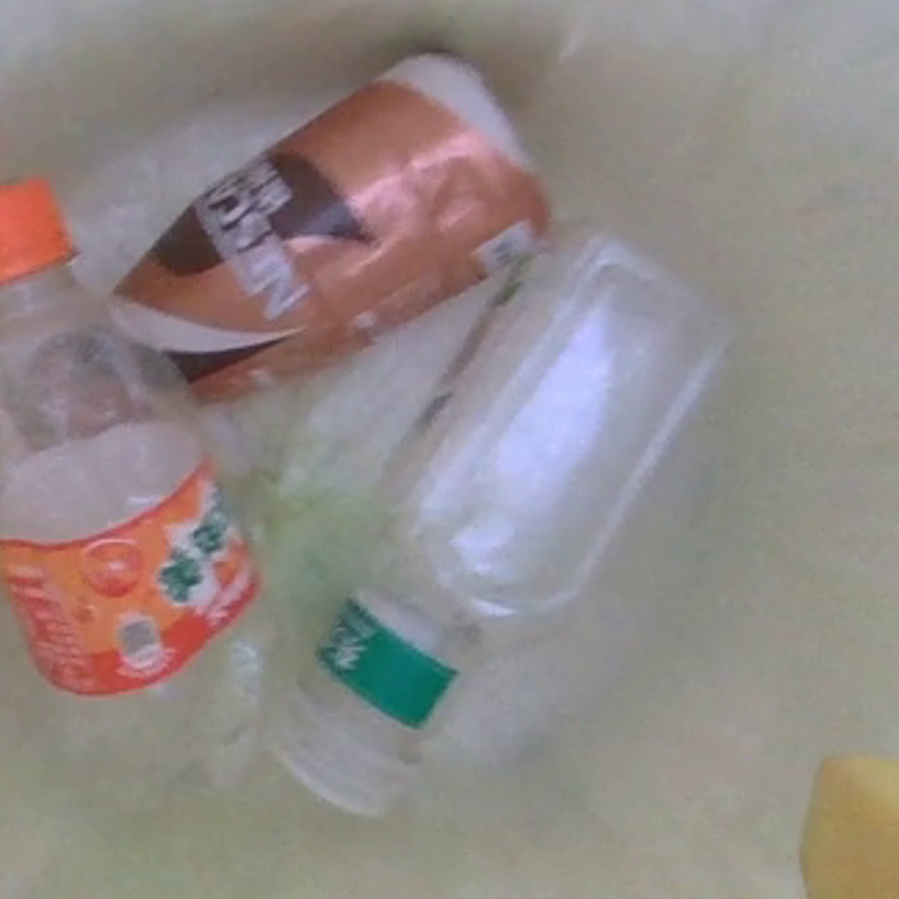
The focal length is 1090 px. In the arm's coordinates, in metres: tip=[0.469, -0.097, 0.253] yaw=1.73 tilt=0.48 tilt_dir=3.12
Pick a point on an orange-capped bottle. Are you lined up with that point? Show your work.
Orange-capped bottle: at (84, 499)
Going straight down, the gripper lands at: (297, 554)
Error right in the picture ~ -0.046 m
Error up in the picture ~ 0.020 m
Picture right, in the arm's axes = (cos(yaw), sin(yaw)) = (cos(1.73), sin(1.73)) = (-0.159, 0.987)
Picture up, in the arm's axes = (-sin(yaw), cos(yaw)) = (-0.987, -0.159)
Move = error right * picture right + error up * picture up = -0.046 * (-0.159, 0.987) + 0.020 * (-0.987, -0.159) = (-0.012, -0.049) m
Goal = tip + move = (0.469, -0.097) + (-0.012, -0.049) = (0.457, -0.146) m
Length of the move = sqrt((-0.012)**2 + (-0.049)**2) = 0.050 m
Lined up (within 0.02 m)? 0.050 >= 0.02, so no
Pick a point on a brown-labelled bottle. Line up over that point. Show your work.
Brown-labelled bottle: at (333, 242)
Going straight down, the gripper lands at: (297, 554)
Error right in the picture ~ 0.008 m
Error up in the picture ~ 0.079 m
Picture right, in the arm's axes = (cos(yaw), sin(yaw)) = (cos(1.73), sin(1.73)) = (-0.159, 0.987)
Picture up, in the arm's axes = (-sin(yaw), cos(yaw)) = (-0.987, -0.159)
Move = error right * picture right + error up * picture up = 0.008 * (-0.159, 0.987) + 0.079 * (-0.987, -0.159) = (-0.079, -0.005) m
Goal = tip + move = (0.469, -0.097) + (-0.079, -0.005) = (0.390, -0.102) m
Length of the move = sqrt((-0.079)**2 + (-0.005)**2) = 0.079 m
Lined up already (within 0.02 m)? 0.079 >= 0.02, so no
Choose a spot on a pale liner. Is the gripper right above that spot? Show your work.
Pale liner: at (892, 159)
Going straight down, the gripper lands at: (297, 554)
Error right in the picture ~ 0.108 m
Error up in the picture ~ 0.083 m
Picture right, in the arm's axes = (cos(yaw), sin(yaw)) = (cos(1.73), sin(1.73)) = (-0.159, 0.987)
Picture up, in the arm's axes = (-sin(yaw), cos(yaw)) = (-0.987, -0.159)
Move = error right * picture right + error up * picture up = 0.108 * (-0.159, 0.987) + 0.083 * (-0.987, -0.159) = (-0.099, 0.093) m
Goal = tip + move = (0.469, -0.097) + (-0.099, 0.093) = (0.370, -0.004) m
Length of the move = sqrt((-0.099)**2 + 0.093**2) = 0.136 m
Lined up (within 0.02 m)? 0.136 >= 0.02, so no
